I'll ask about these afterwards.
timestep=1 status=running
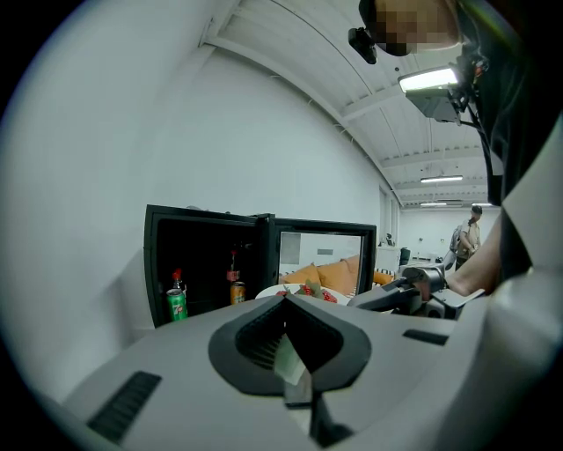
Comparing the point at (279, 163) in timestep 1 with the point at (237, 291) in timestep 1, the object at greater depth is the point at (279, 163) in timestep 1.
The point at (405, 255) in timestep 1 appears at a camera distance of 3.01 meters.
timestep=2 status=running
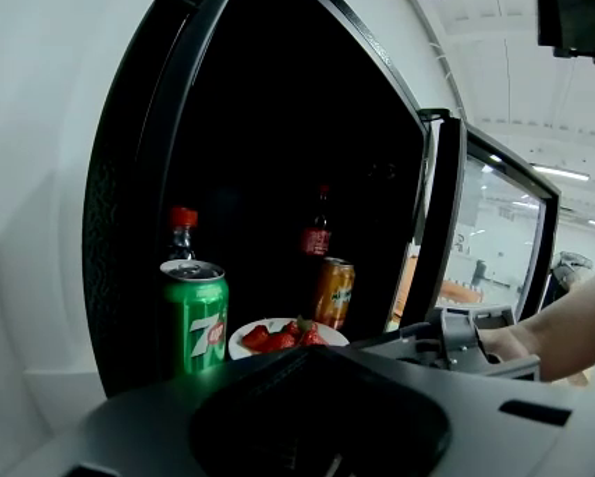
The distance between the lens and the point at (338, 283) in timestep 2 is 0.31 meters.
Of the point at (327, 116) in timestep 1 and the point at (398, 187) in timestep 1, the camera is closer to the point at (327, 116) in timestep 1.
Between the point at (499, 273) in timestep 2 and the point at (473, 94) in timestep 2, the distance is 2.97 meters.
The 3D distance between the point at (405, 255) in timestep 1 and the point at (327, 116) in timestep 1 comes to 4.10 meters.
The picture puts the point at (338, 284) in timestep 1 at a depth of 0.43 meters.
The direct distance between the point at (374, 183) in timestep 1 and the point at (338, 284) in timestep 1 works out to 2.97 meters.
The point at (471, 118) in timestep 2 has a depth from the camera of 2.12 meters.
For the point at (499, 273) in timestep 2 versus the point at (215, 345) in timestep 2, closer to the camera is the point at (215, 345) in timestep 2.
